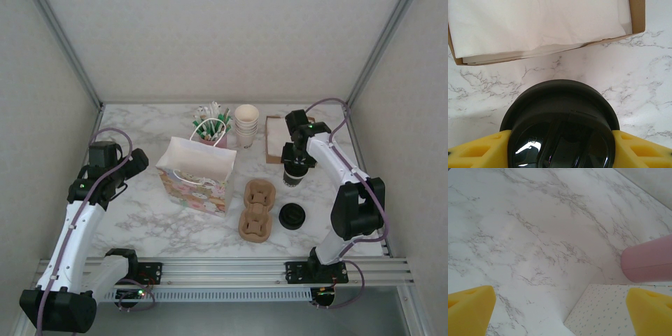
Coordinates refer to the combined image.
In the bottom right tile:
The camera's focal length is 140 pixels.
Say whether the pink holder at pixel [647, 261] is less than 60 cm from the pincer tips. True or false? true
